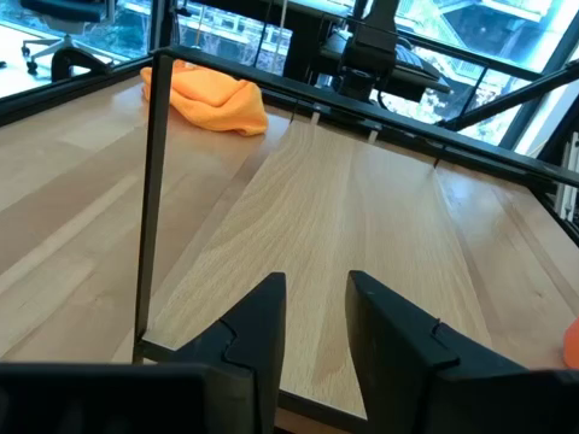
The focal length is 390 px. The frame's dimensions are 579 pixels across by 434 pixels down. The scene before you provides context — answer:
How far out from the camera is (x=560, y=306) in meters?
0.41

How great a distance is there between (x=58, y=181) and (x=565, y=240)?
65.3 cm

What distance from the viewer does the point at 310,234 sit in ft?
1.03

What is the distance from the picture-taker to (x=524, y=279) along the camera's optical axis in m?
0.44

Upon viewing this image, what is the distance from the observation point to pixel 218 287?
0.772ft

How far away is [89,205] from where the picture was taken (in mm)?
344

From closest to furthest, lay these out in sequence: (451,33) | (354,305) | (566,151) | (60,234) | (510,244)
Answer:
(354,305) < (60,234) < (510,244) < (566,151) < (451,33)

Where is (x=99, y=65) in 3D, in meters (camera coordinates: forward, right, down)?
(0.589, -0.290, -0.231)

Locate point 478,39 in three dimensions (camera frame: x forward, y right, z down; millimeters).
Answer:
(3129, 1504, -1418)

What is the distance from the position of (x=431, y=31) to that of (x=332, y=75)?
8.405 feet

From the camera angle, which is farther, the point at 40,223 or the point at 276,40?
the point at 276,40

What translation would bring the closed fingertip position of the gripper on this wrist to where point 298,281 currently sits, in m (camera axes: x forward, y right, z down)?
(0.153, -0.002, 0.023)

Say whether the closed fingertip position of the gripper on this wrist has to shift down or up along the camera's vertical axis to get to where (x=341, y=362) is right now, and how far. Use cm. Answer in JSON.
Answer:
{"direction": "down", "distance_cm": 6.0}

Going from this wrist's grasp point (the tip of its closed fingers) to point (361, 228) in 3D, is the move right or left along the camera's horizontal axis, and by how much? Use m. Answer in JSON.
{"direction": "right", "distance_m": 0.055}

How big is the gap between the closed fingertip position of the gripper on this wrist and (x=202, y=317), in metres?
0.12

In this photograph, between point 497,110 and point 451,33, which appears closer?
point 497,110

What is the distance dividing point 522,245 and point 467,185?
6.88 inches

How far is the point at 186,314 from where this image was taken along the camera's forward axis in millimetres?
212

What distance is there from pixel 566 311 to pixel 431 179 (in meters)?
0.21

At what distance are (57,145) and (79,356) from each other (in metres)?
0.28

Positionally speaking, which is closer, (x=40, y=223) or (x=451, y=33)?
(x=40, y=223)

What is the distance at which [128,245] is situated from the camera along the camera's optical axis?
1.028 ft

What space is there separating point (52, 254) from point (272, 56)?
0.96 meters

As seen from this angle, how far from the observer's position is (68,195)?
34.7cm

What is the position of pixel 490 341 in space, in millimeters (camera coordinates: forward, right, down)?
(332, 171, 106)

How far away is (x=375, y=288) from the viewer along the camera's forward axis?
0.09 meters

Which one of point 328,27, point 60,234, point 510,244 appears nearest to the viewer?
point 60,234
